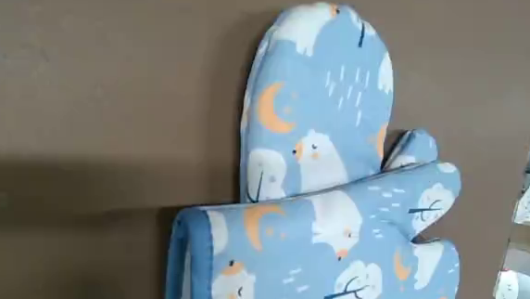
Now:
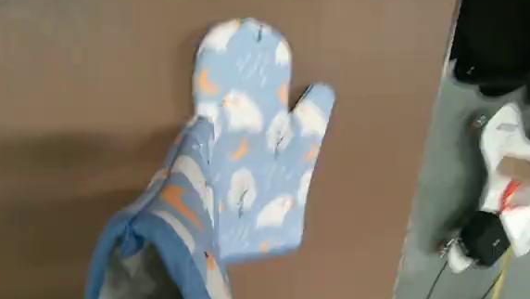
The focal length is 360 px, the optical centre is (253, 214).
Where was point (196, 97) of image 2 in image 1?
[253, 134]
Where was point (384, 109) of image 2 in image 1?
[478, 171]
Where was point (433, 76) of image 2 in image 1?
[527, 130]
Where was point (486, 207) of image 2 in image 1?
hidden
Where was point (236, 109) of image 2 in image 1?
[312, 164]
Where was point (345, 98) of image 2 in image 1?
[440, 154]
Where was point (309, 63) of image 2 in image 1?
[404, 98]
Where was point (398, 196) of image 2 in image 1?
[480, 288]
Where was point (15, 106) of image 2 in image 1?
out of view
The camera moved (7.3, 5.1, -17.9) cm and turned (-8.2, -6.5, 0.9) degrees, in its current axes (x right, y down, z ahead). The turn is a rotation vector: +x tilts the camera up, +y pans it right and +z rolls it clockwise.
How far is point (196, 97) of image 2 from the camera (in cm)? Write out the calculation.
Match in image 1: (253, 134)
Lens distortion: small
Without the rotation = (253, 134) rotated by (8.2, 6.5, -0.9) degrees = (293, 77)
Parallax in x = 293 − 196 = 97 px
Pixels from centre = 293 − 253 = 40 px
Depth = (focal length × move right − pixels from centre × move ahead) / parallax = (360 × 7.3 − 40 × (-17.9)) / 97 = (2628 − (-716)) / 97 = 3344 / 97 = 34.5 cm
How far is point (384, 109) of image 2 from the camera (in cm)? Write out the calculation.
Match in image 1: (478, 171)
Lens distortion: small
Without the rotation = (478, 171) rotated by (8.2, 6.5, -0.9) degrees = (546, 107)
Parallax in x = 546 − 384 = 162 px
Pixels from centre = 546 − 253 = 293 px
Depth = (focal length × move right − pixels from centre × move ahead) / parallax = (360 × 7.3 − 293 × (-17.9)) / 162 = (2628 − (-5244.7)) / 162 = 7872.7 / 162 = 48.6 cm
